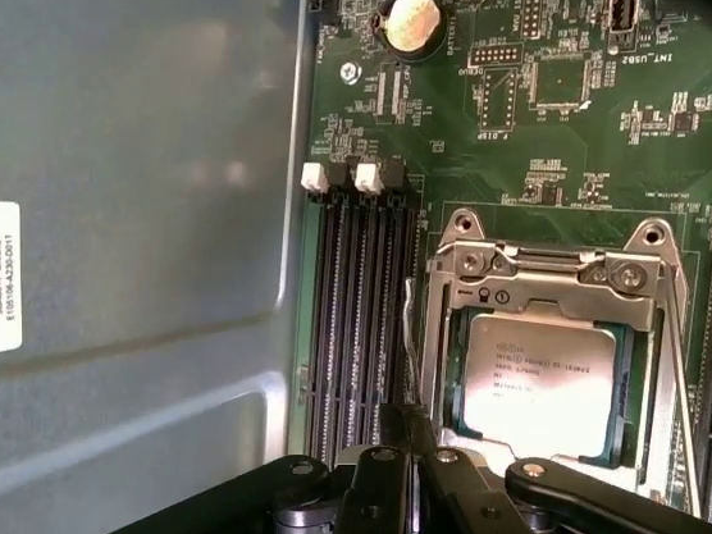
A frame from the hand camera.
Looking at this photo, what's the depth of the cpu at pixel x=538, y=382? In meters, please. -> 0.150 meters.
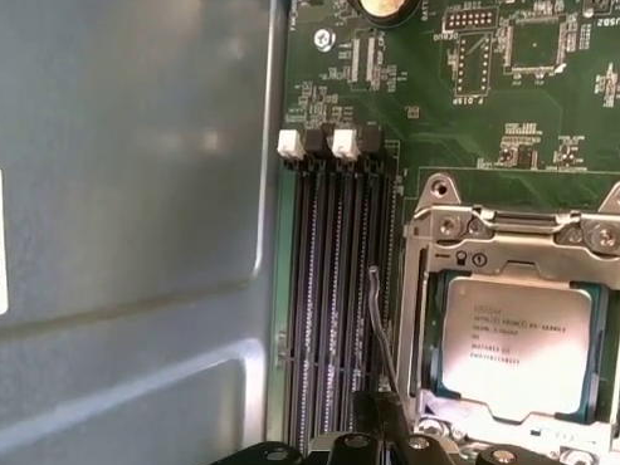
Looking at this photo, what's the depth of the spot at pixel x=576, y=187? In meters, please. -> 0.146 meters.
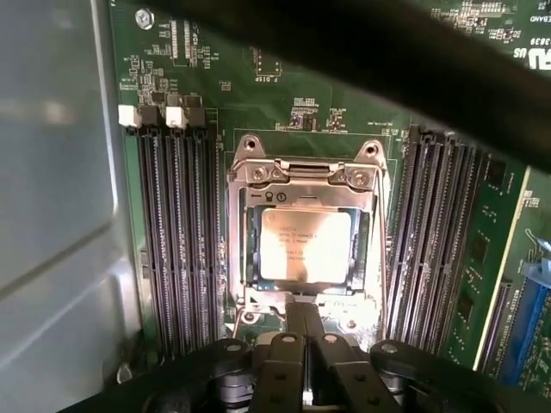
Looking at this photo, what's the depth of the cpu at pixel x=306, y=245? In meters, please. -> 0.164 meters.
